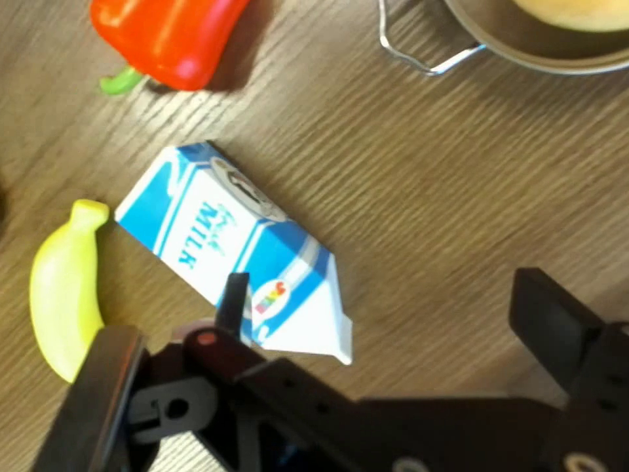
The spot at pixel (237, 196) sits 0.181 m from the camera.
The distance from the camera to the spot at pixel (274, 173) is 0.217 m.
The Euclidean distance from the spot at pixel (274, 173) to the spot at pixel (237, 196) measures 0.040 m.
The actual distance between the spot at pixel (289, 51) and the carton at (245, 252) is close to 0.088 m.
From the camera's viewpoint, the closer of the carton at (245, 252) and the spot at pixel (396, 270) is the carton at (245, 252).
Seen from the camera, the spot at pixel (289, 51) lies at a depth of 0.203 m.
From the lens, the spot at pixel (588, 153) is about 0.198 m away.
